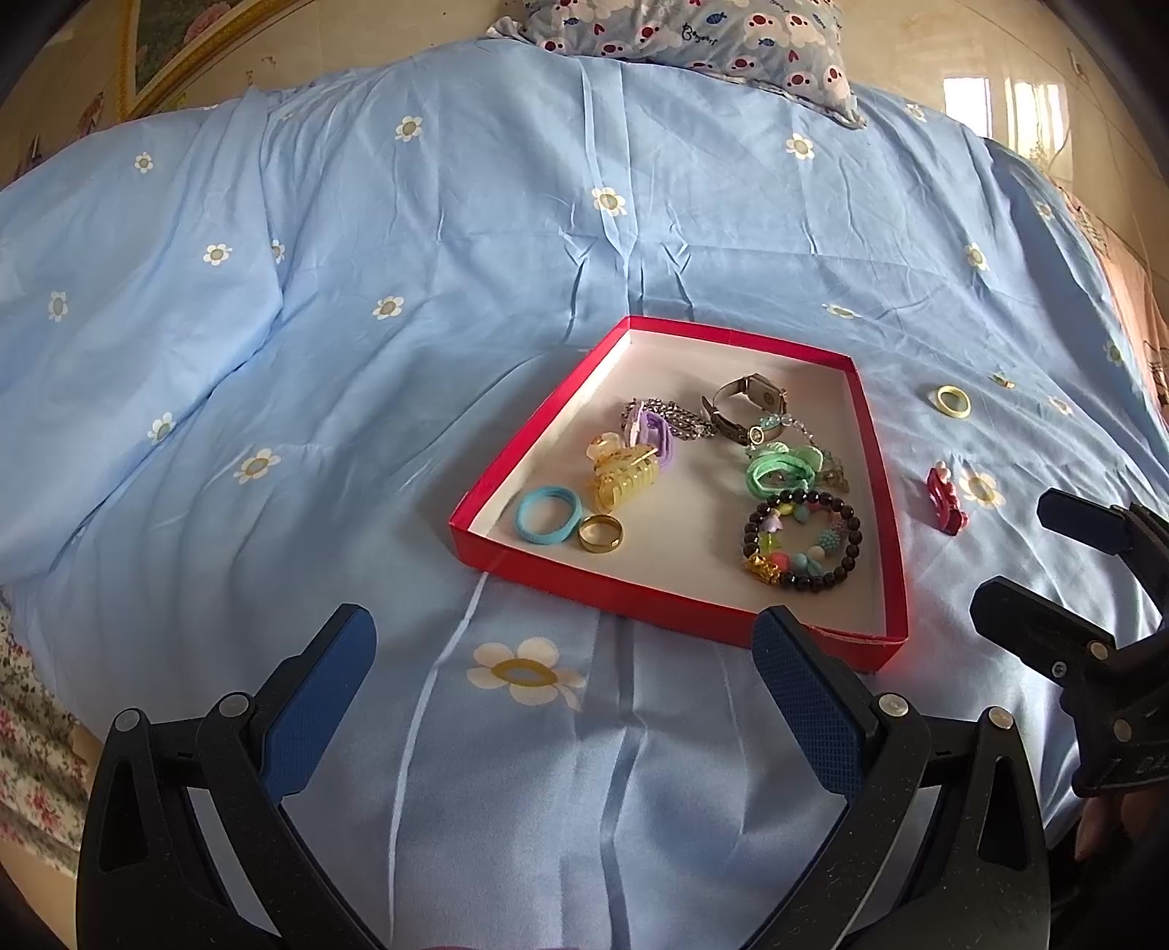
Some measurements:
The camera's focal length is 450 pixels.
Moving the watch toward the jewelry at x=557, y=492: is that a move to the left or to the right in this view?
left
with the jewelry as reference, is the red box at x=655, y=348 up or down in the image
up
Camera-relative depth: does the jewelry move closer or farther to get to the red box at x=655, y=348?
farther
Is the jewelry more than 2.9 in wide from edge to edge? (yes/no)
no
